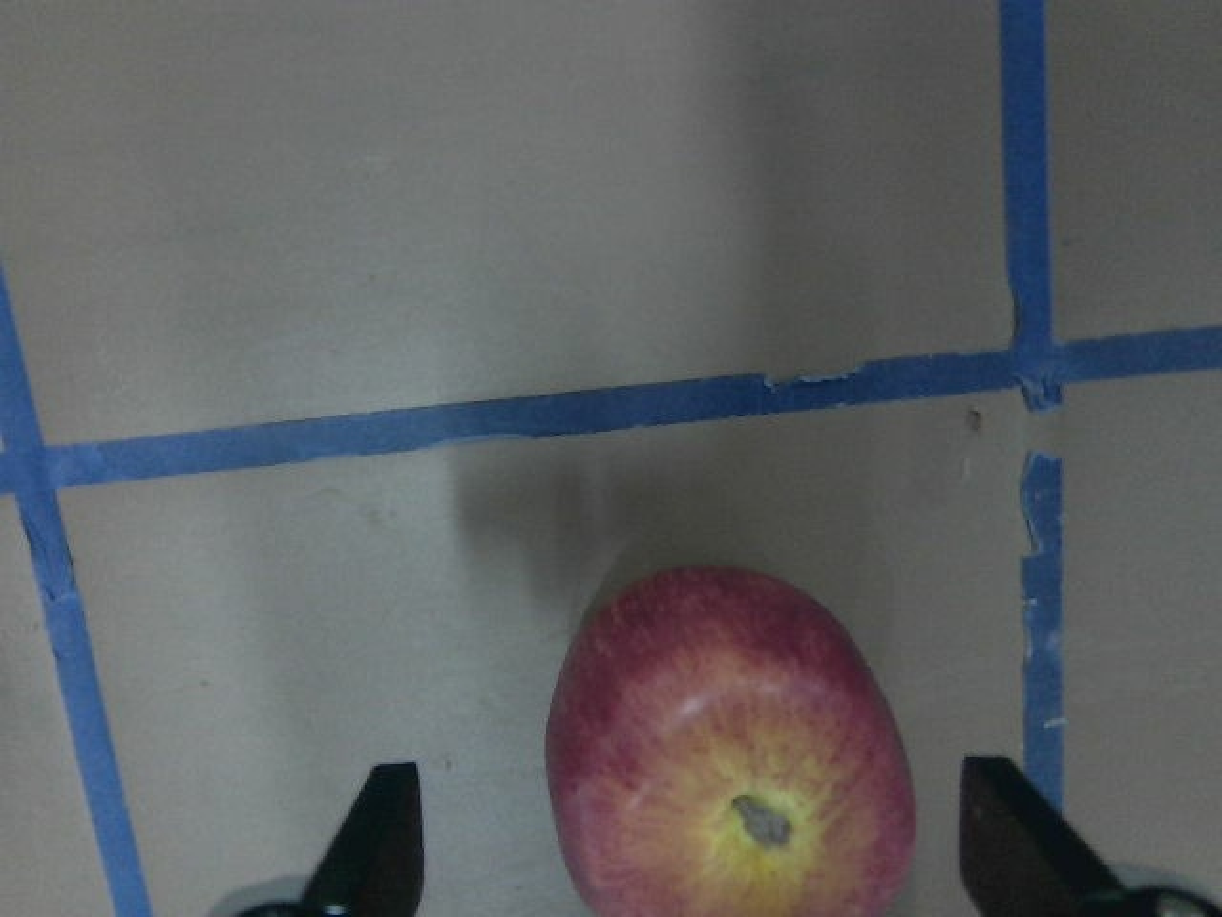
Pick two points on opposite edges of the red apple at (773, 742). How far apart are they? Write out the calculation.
Physical size ≈ 6.8 cm
Endpoints: (547, 742), (900, 742)
Apparent size = 900 - 547 = 353 px
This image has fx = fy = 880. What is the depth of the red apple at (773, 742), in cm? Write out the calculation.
Distance = focal length × physical size / apparent size = 880 × 6.8 / 353 = 17.0 cm
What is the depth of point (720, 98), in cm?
18.5
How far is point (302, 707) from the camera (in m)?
0.213
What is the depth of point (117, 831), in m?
0.219
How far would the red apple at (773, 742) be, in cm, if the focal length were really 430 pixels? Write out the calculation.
Distance = focal length × physical size / apparent size = 430 × 6.8 / 353 = 8.3 cm
